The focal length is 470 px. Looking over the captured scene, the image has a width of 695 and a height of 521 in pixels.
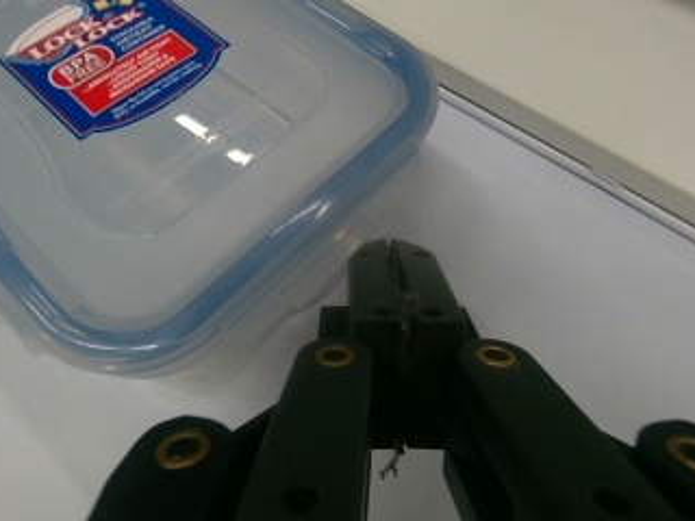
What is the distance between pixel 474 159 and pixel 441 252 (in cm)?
3.7

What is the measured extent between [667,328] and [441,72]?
10.2 cm

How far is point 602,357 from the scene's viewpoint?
0.413 ft

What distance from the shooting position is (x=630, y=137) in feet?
0.47

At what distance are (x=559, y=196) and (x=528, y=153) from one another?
1.8 centimetres

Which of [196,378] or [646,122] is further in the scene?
[646,122]

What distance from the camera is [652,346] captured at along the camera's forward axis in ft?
0.42

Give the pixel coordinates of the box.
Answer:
(153,163)

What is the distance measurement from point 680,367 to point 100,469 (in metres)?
0.15

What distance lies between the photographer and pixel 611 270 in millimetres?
137

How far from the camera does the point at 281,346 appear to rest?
0.404ft

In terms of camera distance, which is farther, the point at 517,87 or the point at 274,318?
the point at 517,87

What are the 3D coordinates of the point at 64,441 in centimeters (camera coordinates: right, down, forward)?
(-6.7, 4.3, 11.0)

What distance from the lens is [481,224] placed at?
142mm

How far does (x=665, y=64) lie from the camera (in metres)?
0.16

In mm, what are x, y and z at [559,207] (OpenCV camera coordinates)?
(65, -16, 146)

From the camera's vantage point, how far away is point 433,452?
10.8cm

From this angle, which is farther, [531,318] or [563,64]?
[563,64]
